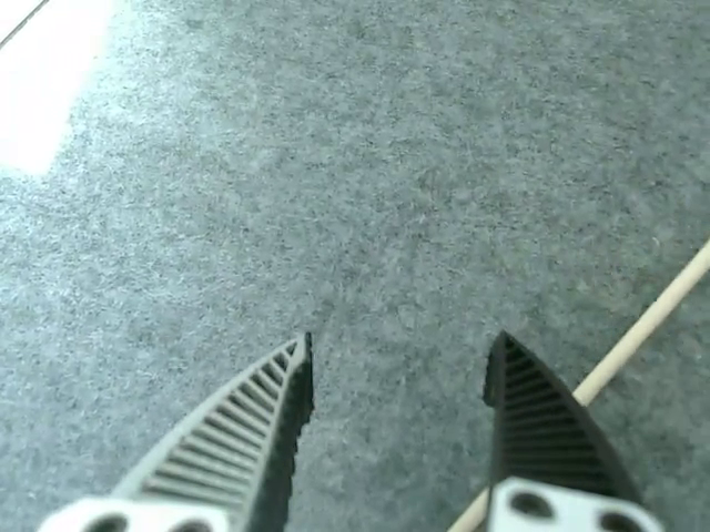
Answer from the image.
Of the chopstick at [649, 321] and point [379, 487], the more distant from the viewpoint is the chopstick at [649, 321].
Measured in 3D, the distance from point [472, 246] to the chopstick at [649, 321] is eight centimetres.
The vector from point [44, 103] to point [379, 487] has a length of twenty-five centimetres.
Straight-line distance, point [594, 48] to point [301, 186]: nineteen centimetres.
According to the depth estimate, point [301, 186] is twenty-four centimetres from the camera.
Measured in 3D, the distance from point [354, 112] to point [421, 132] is four centimetres.
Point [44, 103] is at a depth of twenty-six centimetres.
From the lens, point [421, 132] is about twenty-five centimetres away.
